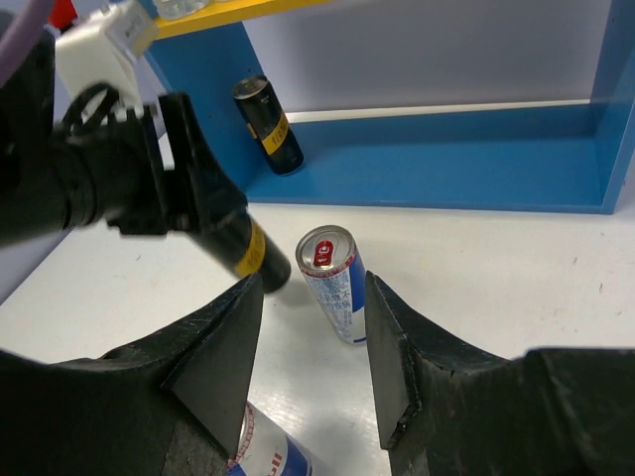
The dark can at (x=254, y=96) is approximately 5 centimetres in width.
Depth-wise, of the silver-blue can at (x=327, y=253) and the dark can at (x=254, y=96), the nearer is the silver-blue can.
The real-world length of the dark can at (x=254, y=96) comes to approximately 15 centimetres.
